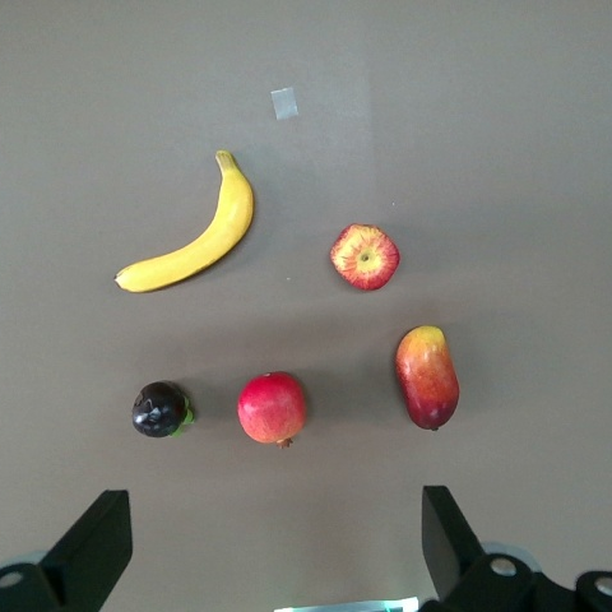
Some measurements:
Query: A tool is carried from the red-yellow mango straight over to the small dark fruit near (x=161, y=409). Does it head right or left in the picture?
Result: left
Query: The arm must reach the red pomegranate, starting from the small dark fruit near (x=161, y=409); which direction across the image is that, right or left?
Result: right
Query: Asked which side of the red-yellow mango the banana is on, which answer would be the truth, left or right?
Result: left
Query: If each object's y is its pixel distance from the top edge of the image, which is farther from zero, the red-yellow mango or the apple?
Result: the red-yellow mango
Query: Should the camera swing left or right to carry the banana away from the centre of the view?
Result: right
